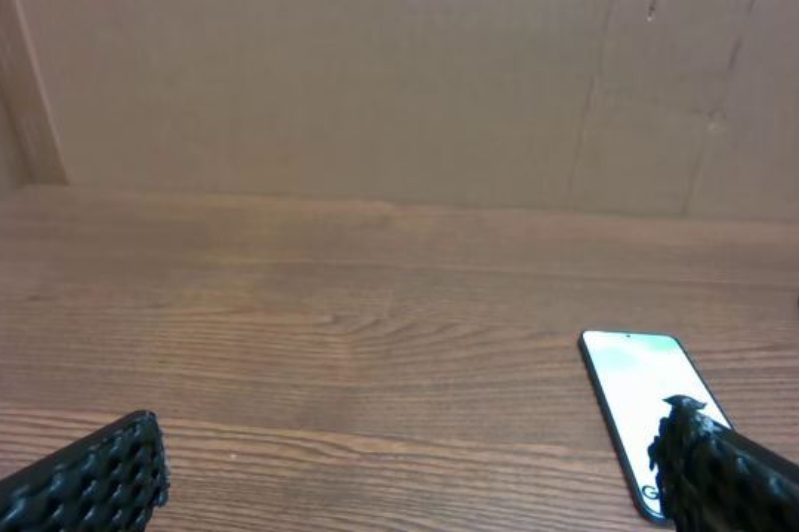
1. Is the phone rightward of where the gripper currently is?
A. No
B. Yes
B
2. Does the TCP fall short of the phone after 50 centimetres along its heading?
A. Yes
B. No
B
